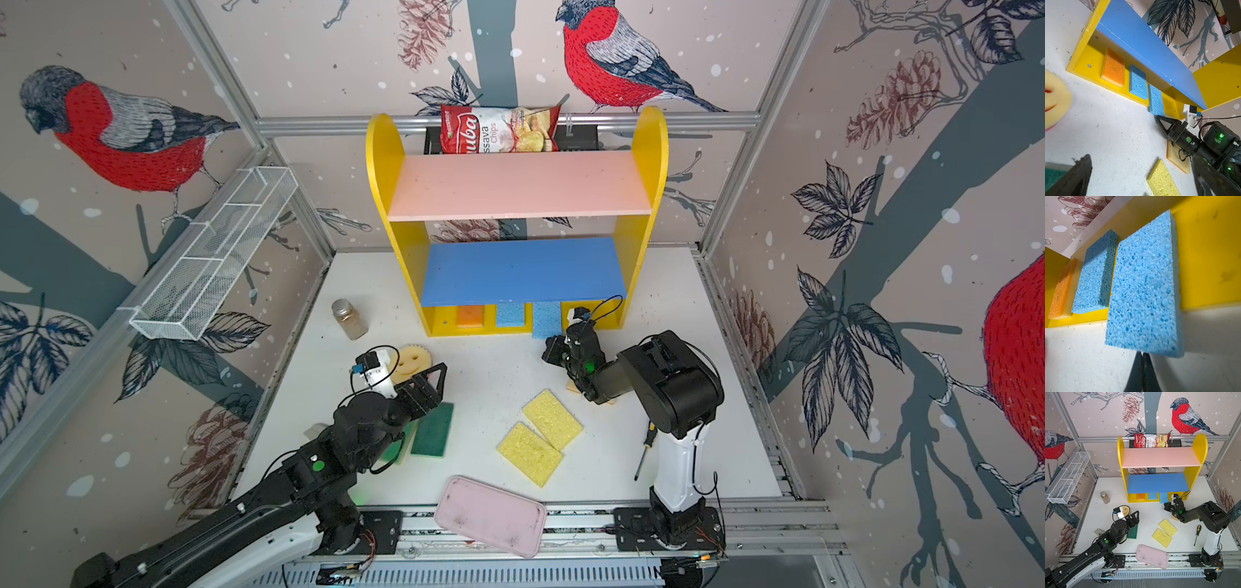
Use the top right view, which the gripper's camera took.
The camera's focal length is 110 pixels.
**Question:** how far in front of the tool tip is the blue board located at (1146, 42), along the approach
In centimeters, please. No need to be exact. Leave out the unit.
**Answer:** 26

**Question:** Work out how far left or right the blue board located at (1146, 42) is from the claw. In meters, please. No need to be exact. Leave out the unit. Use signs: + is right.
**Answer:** 0.02

